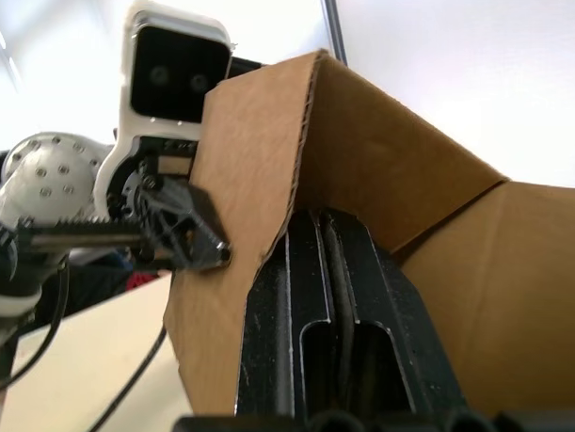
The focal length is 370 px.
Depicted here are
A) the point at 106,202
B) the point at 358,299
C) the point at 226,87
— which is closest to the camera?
the point at 358,299

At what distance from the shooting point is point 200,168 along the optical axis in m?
0.143

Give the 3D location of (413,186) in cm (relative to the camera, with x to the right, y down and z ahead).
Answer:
(3.4, -0.8, 10.1)

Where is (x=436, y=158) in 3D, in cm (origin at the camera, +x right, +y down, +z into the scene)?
(3.9, -1.5, 9.8)

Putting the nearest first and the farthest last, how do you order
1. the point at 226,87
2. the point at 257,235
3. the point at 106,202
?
the point at 257,235
the point at 226,87
the point at 106,202

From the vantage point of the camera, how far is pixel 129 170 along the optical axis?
170 millimetres

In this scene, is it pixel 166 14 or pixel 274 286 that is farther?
pixel 166 14

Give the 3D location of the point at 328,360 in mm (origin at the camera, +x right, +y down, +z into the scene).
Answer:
(7, 24, 61)

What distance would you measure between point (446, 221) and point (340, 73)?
0.185 ft

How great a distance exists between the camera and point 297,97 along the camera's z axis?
76mm

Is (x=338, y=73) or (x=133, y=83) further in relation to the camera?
(x=133, y=83)

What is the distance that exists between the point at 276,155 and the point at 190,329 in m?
0.069

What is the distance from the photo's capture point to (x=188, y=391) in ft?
0.375

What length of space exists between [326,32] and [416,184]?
0.859 metres

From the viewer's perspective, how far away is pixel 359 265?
0.224 ft

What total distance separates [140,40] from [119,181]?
6.3cm

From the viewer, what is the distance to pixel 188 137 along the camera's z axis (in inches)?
6.90

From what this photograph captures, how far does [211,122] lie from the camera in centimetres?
14.1

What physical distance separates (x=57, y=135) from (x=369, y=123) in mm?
201

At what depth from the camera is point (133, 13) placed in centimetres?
14.9

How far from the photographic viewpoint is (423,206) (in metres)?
0.104

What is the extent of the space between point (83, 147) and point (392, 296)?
214mm
